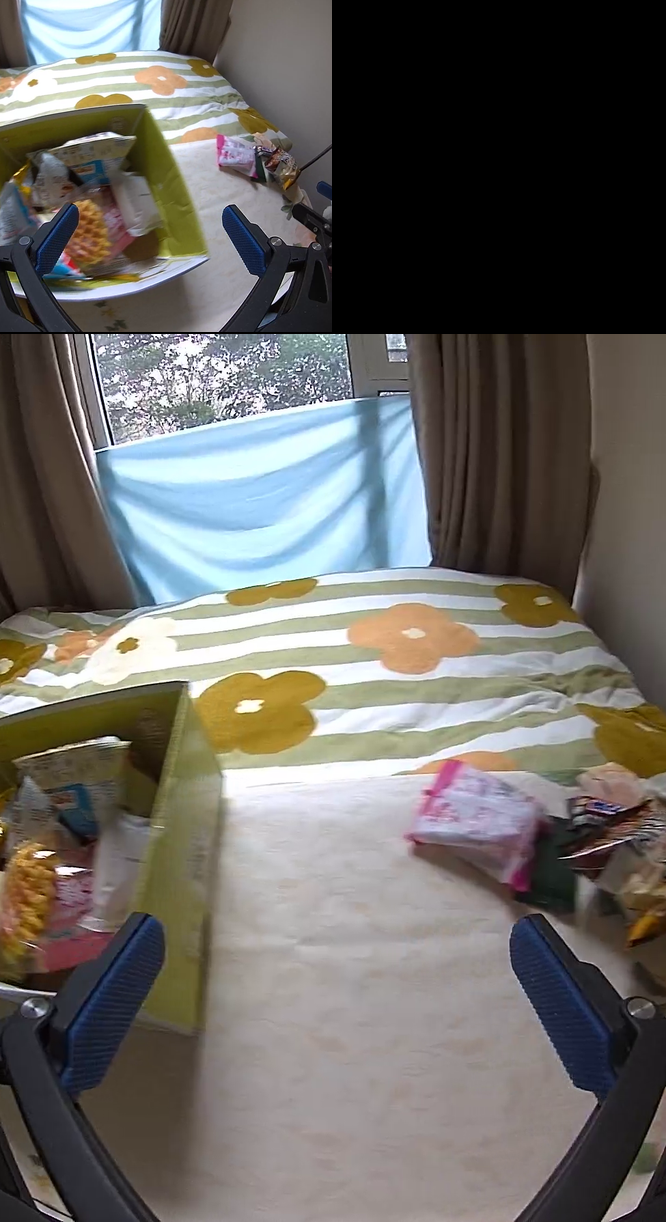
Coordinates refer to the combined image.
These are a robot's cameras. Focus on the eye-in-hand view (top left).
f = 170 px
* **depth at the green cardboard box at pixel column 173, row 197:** 24.3 centimetres
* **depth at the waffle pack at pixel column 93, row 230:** 18.9 centimetres
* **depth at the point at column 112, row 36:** 94.5 centimetres
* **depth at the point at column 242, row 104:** 89.3 centimetres
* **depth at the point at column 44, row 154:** 22.9 centimetres
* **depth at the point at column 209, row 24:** 100.1 centimetres
